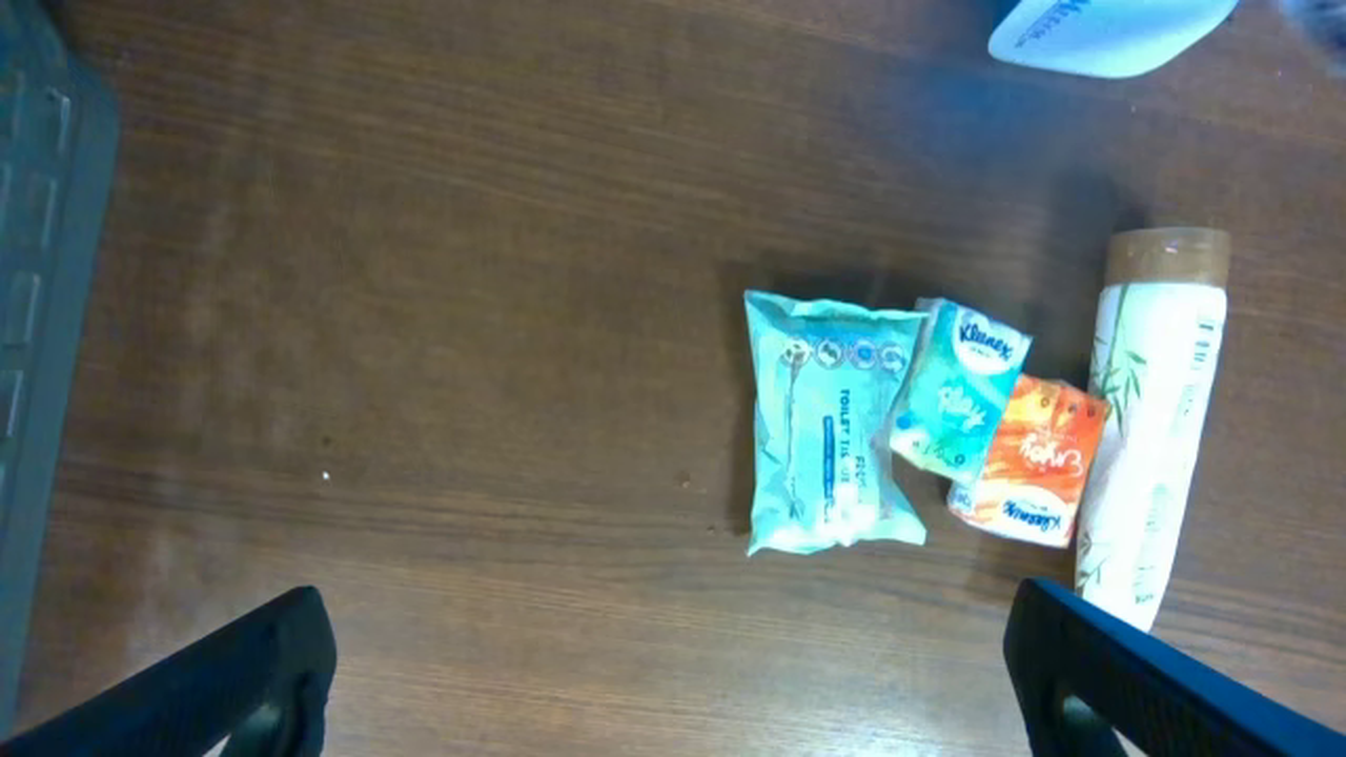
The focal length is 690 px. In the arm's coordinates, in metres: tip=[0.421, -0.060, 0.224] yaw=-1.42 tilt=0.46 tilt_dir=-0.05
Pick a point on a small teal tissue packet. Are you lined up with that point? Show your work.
Small teal tissue packet: at (829, 345)
Spot straight below the gripper: (622, 446)
Gap right in the picture ≈ 0.090 m
Gap up in the picture ≈ 0.048 m
Picture right, in the arm's axes = (cos(yaw), sin(yaw)) = (cos(-1.42), sin(-1.42)) = (0.150, -0.989)
Picture up, in the arm's axes = (-sin(yaw), cos(yaw)) = (0.989, 0.150)
Move = gap right × picture right + gap up × picture up = 0.090 × (0.150, -0.989) + 0.048 × (0.989, 0.150) = (0.061, -0.082) m
Target = tip + move = (0.421, -0.060) + (0.061, -0.082) = (0.482, -0.142) m
Distance to move = √(0.061² + (-0.082)²) = 0.102 m
Lined up (within 0.02 m)? 0.102 ≥ 0.02, so no
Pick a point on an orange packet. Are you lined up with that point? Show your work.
Orange packet: at (1021, 503)
Spot straight below the gripper: (622, 446)
Gap right in the picture ≈ 0.188 m
Gap up in the picture ≈ -0.025 m
Picture right, in the arm's axes = (cos(yaw), sin(yaw)) = (cos(-1.42), sin(-1.42)) = (0.150, -0.989)
Picture up, in the arm's axes = (-sin(yaw), cos(yaw)) = (0.989, 0.150)
Move = gap right × picture right + gap up × picture up = 0.188 × (0.150, -0.989) + (-0.025) × (0.989, 0.150) = (0.003, -0.190) m
Target = tip + move = (0.421, -0.060) + (0.003, -0.190) = (0.424, -0.250) m
Distance to move = √(0.003² + (-0.190)²) = 0.190 m
Lined up (within 0.02 m)? 0.190 ≥ 0.02, so no
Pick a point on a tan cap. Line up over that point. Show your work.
Tan cap: at (1180, 255)
Spot straight below the gripper: (622, 446)
Gap right in the picture ≈ 0.249 m
Gap up in the picture ≈ 0.092 m
Picture right, in the arm's axes = (cos(yaw), sin(yaw)) = (cos(-1.42), sin(-1.42)) = (0.150, -0.989)
Picture up, in the arm's axes = (-sin(yaw), cos(yaw)) = (0.989, 0.150)
Move = gap right × picture right + gap up × picture up = 0.249 × (0.150, -0.989) + 0.092 × (0.989, 0.150) = (0.128, -0.232) m
Target = tip + move = (0.421, -0.060) + (0.128, -0.232) = (0.549, -0.292) m
Distance to move = √(0.128² + (-0.232)²) = 0.265 m
Already lined up (within 0.02 m)? 0.265 ≥ 0.02, so no
